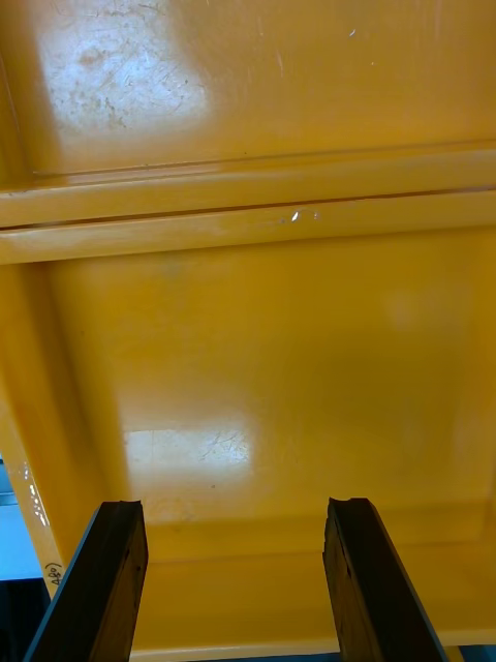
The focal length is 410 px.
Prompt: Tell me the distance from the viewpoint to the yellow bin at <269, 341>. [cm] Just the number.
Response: 26.8

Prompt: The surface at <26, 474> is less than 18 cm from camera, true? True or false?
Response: false

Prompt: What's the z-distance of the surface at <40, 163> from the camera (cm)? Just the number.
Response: 22.9

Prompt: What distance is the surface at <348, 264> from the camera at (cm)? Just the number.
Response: 25.0

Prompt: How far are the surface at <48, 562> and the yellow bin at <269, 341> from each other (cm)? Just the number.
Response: 19.7

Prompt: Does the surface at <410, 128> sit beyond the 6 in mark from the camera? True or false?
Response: true

